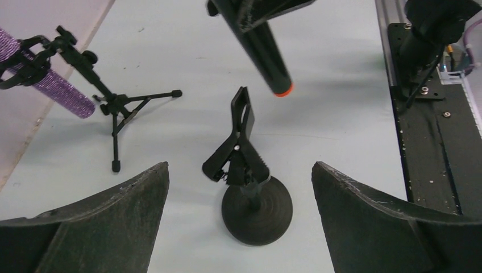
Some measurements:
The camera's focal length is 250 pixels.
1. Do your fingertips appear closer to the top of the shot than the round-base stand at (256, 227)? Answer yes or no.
Yes.
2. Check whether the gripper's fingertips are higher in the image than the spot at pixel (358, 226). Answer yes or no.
Yes.
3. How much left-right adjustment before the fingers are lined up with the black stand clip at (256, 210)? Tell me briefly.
2.3 cm to the right or so.
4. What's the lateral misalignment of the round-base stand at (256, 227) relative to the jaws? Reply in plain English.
2.2 cm to the right to line up with the round-base stand.
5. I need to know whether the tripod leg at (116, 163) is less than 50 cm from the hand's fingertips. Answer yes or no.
Yes.
